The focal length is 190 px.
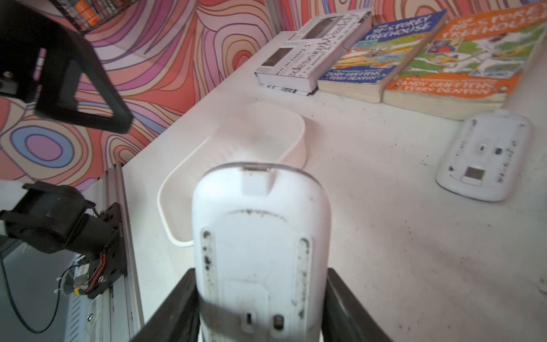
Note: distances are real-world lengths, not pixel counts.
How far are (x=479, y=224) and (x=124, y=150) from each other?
32.18 inches

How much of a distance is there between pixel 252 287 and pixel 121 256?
1.323 ft

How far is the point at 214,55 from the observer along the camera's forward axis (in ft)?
2.202

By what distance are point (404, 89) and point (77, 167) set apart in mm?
843

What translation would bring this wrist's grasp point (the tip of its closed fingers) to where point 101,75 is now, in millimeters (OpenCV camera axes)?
(-130, -121, 57)

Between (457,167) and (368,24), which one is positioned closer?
(457,167)

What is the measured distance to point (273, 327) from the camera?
0.220 feet

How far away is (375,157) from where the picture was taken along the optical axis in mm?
275

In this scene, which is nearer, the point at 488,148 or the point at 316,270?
the point at 316,270

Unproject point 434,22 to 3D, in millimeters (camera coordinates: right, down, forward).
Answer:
(299, -240, 335)

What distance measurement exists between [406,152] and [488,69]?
0.451ft

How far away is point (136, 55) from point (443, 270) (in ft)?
2.519

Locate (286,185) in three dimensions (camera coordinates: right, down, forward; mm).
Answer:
(7, 5, 62)

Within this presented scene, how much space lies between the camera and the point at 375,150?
0.923ft

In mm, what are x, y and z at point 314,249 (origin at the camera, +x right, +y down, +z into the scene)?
(17, 24, 63)

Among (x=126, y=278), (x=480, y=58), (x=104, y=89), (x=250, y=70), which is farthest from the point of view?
(x=250, y=70)

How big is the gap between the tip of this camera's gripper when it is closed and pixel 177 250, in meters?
0.278

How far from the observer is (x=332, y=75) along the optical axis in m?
0.385

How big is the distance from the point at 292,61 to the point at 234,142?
23.7cm

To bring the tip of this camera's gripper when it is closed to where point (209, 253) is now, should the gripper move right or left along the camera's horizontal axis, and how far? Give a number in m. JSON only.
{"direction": "left", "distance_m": 0.020}

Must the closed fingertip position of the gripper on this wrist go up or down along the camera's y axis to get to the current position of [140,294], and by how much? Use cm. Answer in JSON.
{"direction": "down", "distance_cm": 13.1}

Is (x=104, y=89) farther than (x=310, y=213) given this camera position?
Yes

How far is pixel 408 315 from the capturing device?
173mm

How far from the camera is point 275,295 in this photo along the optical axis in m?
0.065

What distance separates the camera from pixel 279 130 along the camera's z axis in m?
0.374

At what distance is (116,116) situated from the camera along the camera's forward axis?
15.6 cm

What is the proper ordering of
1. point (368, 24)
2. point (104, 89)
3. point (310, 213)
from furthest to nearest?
point (368, 24)
point (104, 89)
point (310, 213)
